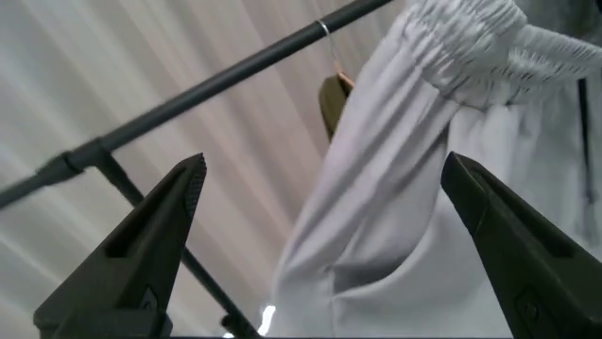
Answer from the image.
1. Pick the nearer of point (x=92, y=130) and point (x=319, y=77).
Point (x=92, y=130).
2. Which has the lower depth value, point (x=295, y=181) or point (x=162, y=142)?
Point (x=162, y=142).
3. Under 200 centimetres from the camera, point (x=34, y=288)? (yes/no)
Yes.
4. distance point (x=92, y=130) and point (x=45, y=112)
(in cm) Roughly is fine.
12 centimetres.
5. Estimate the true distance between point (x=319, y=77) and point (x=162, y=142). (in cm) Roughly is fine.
59 centimetres.
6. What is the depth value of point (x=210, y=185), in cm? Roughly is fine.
113 centimetres.
